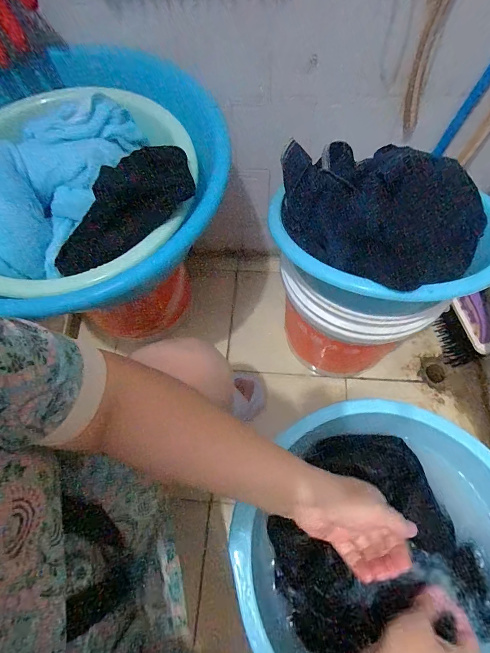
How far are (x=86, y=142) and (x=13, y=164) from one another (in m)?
0.10

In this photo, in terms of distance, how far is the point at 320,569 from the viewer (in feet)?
1.39

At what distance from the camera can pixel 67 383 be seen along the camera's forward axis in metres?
0.28

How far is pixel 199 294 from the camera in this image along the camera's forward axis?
3.183ft

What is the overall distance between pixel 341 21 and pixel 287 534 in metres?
0.74

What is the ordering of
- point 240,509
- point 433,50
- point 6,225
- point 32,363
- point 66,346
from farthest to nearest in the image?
point 433,50
point 6,225
point 240,509
point 66,346
point 32,363

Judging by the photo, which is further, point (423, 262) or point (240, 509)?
point (423, 262)

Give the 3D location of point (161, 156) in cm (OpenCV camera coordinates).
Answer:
(-10.9, -22.1, 44.8)

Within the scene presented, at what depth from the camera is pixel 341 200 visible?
0.52 meters

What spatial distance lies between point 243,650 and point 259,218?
85.6cm

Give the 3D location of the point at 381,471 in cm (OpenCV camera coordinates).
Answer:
(19.5, 20.6, 49.1)

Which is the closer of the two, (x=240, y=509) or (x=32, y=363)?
(x=32, y=363)

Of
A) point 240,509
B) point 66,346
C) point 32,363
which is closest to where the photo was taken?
point 32,363

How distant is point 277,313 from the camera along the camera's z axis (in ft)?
3.32

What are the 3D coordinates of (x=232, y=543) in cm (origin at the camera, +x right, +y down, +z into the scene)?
(-1.4, 24.1, 38.2)

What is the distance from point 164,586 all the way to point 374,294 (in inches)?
18.13

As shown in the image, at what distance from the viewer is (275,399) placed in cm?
86.7

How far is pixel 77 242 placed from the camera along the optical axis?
1.579ft

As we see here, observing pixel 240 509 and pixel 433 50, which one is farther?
pixel 433 50

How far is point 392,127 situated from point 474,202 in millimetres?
245

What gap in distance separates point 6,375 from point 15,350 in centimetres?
1.9

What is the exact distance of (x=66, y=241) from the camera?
0.48 meters

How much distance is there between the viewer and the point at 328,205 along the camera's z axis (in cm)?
52.4
